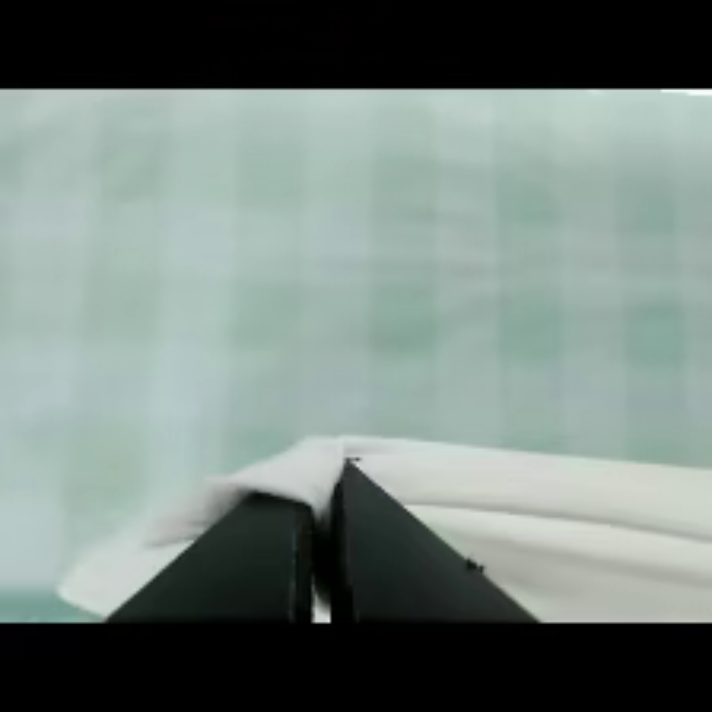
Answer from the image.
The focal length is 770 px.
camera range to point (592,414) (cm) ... 44.4
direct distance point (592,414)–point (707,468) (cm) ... 7.7
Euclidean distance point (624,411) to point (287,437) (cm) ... 19.8
